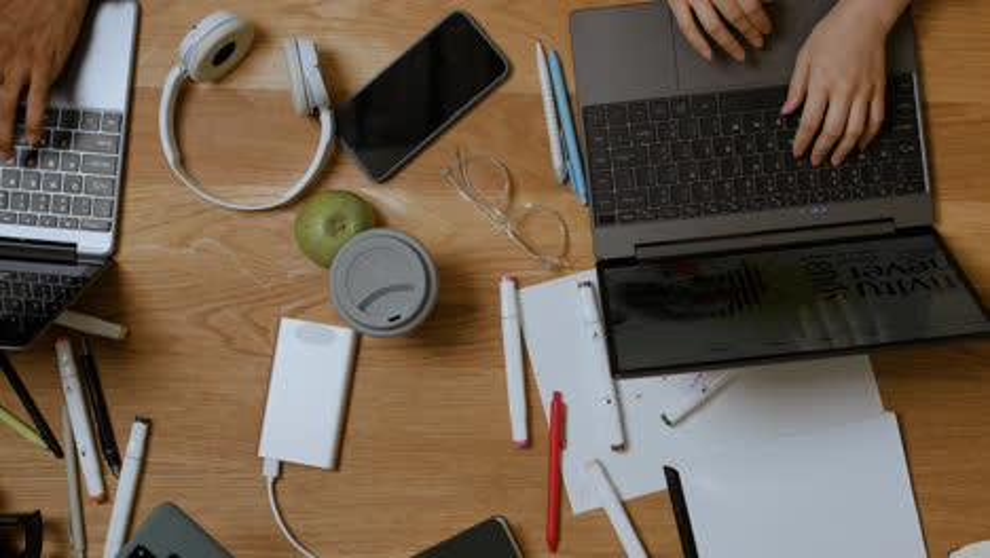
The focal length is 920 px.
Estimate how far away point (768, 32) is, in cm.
81.5
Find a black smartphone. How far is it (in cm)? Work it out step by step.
Location: (419, 96)
Edges: (350, 155), (485, 36)
Span in the image = sqrt((485 - 350)^2 + (155 - 36)^2) = 180 px
Physical span ≈ 16.3 cm
Depth = focal length * physical span / span in the image = 920 * 16.3 / 180 = 83.3 cm
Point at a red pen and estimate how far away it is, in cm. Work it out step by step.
Location: (555, 472)
Edges: (551, 550), (557, 392)
Span in the image = sqrt((557 - 551)^2 + (550 - 392)^2) = 158 px
Physical span ≈ 13.6 cm
Depth = focal length * physical span / span in the image = 920 * 13.6 / 158 = 79.2 cm
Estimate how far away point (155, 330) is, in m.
0.825
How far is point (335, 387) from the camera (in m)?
0.804
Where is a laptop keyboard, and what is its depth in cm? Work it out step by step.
Location: (737, 159)
Edges: (589, 163), (919, 151)
Span in the image = sqrt((919 - 589)^2 + (163 - 151)^2) = 330 px
Physical span ≈ 28.9 cm
Depth = focal length * physical span / span in the image = 920 * 28.9 / 330 = 80.6 cm
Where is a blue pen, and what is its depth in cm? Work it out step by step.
Location: (567, 129)
Edges: (553, 51), (584, 203)
Span in the image = sqrt((584 - 553)^2 + (203 - 51)^2) = 155 px
Physical span ≈ 13.9 cm
Depth = focal length * physical span / span in the image = 920 * 13.9 / 155 = 82.5 cm
